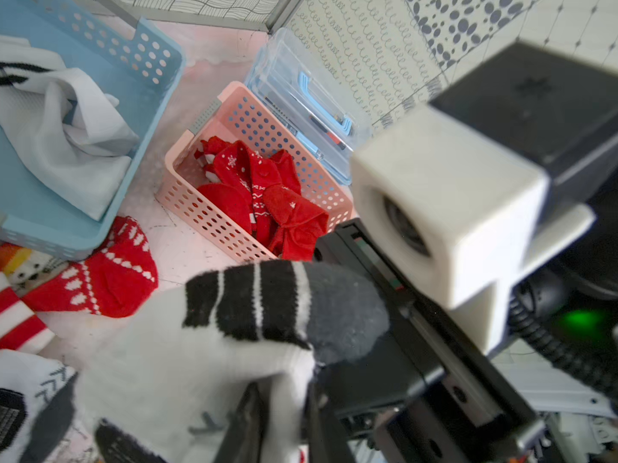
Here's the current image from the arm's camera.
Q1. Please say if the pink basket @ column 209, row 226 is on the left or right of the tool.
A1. left

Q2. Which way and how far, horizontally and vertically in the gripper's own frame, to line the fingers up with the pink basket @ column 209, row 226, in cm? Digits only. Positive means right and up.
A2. (-10.1, -7.5)

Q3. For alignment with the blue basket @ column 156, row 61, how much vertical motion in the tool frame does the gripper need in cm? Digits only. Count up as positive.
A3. 10.9

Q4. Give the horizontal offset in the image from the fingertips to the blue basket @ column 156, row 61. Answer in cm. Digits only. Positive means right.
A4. -17.8

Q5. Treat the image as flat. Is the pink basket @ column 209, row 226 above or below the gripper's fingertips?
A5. above

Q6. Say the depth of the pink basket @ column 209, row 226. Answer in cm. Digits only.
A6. 38.6

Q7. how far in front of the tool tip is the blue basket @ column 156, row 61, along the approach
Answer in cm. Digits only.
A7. 39.5

